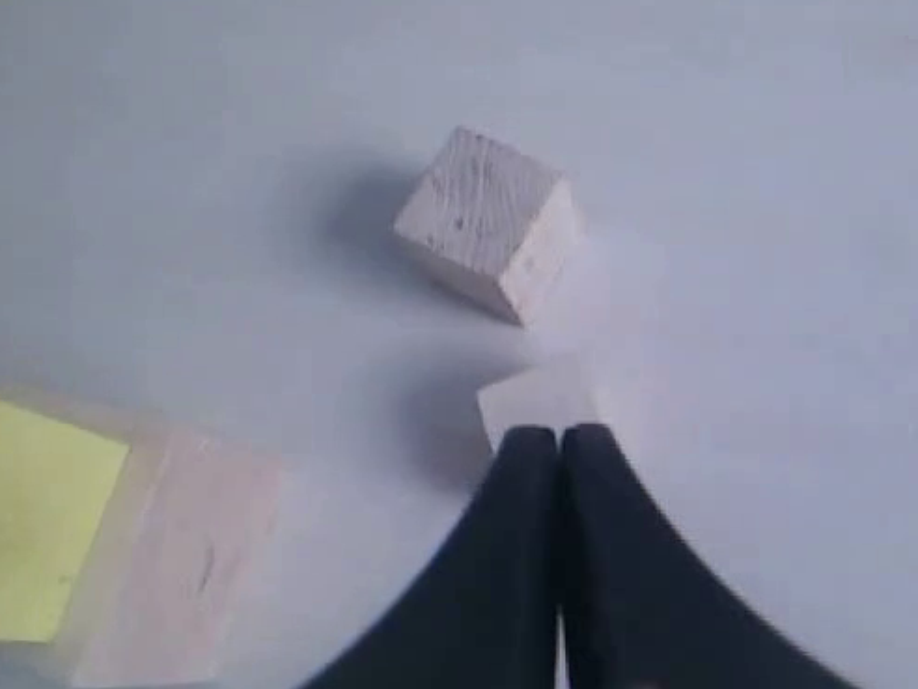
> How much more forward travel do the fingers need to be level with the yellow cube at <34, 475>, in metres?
The yellow cube at <34, 475>: 0.125 m.
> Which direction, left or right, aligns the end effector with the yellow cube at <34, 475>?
It's left for the yellow cube at <34, 475>.
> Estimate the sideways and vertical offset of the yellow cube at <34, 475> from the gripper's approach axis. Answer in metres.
You'd move 0.146 m to the left and 0.081 m down.
